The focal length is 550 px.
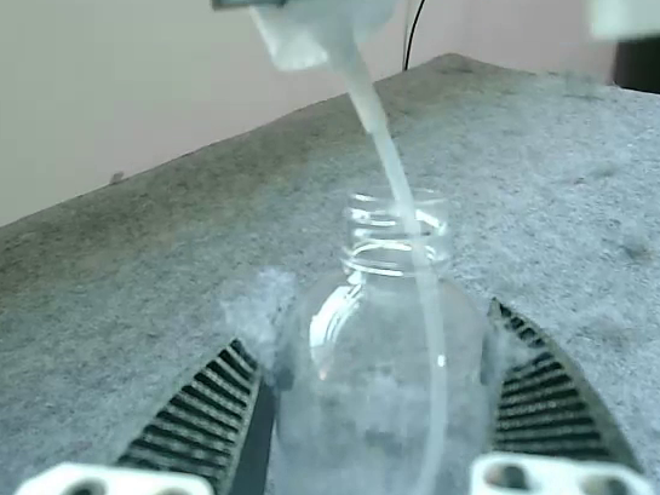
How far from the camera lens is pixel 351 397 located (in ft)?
0.37

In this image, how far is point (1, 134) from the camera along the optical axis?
1.347 feet

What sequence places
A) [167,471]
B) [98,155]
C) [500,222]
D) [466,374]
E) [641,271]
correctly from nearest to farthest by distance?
1. [167,471]
2. [466,374]
3. [641,271]
4. [500,222]
5. [98,155]

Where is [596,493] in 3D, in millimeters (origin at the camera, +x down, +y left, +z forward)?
(33, -36, 75)

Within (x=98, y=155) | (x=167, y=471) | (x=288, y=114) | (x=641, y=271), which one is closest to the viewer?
(x=167, y=471)

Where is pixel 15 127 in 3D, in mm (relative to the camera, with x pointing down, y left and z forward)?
(-92, 240, 415)

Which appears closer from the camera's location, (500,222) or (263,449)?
(263,449)

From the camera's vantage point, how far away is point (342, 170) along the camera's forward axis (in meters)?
0.47

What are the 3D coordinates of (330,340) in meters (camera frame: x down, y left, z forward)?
(0.019, 0.000, 0.113)

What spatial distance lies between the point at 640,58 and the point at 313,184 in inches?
40.20

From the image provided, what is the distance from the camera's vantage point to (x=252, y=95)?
55.2 centimetres

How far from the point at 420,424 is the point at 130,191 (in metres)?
0.41

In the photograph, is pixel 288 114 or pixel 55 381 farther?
pixel 288 114

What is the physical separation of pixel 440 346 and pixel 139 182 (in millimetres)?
423

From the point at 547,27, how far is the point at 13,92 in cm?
80.3

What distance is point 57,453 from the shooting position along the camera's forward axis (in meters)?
0.26

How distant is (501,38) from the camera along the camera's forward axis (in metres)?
0.81

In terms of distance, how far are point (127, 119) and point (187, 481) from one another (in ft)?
1.47

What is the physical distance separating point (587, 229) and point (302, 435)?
1.043 feet

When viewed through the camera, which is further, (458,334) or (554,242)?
(554,242)

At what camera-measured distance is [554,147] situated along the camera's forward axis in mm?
481

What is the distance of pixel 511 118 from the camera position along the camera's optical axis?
542 millimetres

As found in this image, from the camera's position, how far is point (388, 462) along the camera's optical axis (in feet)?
0.36
